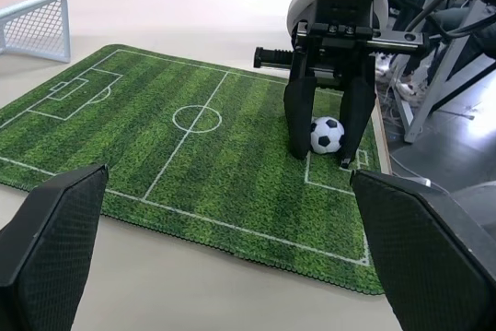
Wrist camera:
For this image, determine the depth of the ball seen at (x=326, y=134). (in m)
0.214 m.
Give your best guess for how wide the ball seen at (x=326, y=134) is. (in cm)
1.9 cm.
